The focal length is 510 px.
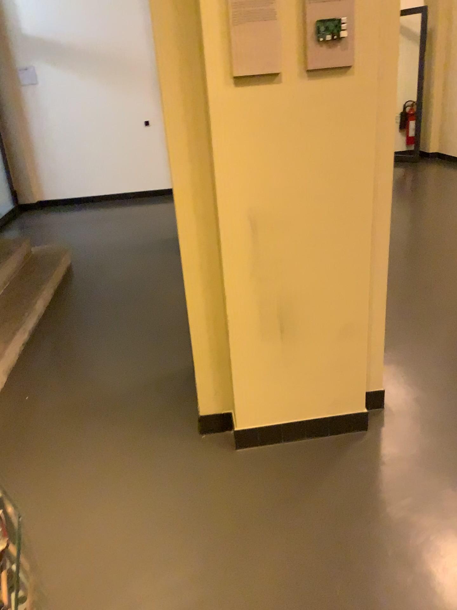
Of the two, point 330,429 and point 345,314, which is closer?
point 345,314

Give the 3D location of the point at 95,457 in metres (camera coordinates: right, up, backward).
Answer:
(-0.55, -0.66, -2.12)

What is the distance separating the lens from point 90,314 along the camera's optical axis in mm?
3506

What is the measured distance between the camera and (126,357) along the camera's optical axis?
2918 mm

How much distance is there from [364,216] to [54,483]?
156cm

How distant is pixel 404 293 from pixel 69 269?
2720 millimetres

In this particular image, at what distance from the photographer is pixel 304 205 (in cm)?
175

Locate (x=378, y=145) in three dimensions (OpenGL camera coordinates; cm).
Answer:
(55, 55, -184)

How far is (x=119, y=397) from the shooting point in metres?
2.54

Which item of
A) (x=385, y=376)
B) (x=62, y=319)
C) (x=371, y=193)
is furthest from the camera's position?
(x=62, y=319)

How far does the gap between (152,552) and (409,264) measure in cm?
307

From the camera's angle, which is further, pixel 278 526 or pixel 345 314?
pixel 345 314

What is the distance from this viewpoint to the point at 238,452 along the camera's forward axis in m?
2.08

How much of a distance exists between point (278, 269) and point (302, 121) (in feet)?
1.66

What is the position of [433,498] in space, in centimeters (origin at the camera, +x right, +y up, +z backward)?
(72, -70, -178)

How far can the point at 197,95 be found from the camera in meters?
1.70

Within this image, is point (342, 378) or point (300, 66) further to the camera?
point (342, 378)

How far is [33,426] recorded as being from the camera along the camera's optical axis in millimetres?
2359

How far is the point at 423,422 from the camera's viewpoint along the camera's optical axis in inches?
85.2

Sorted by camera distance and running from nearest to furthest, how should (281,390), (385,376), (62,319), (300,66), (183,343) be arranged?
(300,66)
(281,390)
(385,376)
(183,343)
(62,319)

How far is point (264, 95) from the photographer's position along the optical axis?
1.59 meters

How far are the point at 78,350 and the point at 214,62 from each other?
6.53ft

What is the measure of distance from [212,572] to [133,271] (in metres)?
2.97
